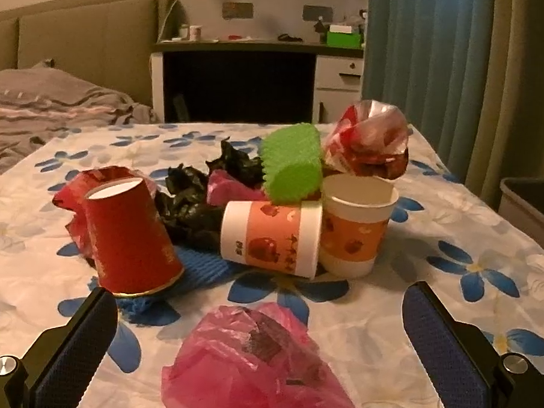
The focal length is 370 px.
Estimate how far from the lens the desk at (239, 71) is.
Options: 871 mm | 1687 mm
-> 1687 mm
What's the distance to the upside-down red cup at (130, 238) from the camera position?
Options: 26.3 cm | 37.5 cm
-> 26.3 cm
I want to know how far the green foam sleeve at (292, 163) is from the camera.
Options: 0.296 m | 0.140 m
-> 0.296 m
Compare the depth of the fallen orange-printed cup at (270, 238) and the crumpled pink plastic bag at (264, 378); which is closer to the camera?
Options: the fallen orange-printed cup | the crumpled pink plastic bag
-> the crumpled pink plastic bag
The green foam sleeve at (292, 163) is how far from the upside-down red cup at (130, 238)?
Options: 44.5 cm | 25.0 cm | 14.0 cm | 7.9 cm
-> 14.0 cm
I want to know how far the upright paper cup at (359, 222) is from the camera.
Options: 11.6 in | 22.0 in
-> 11.6 in
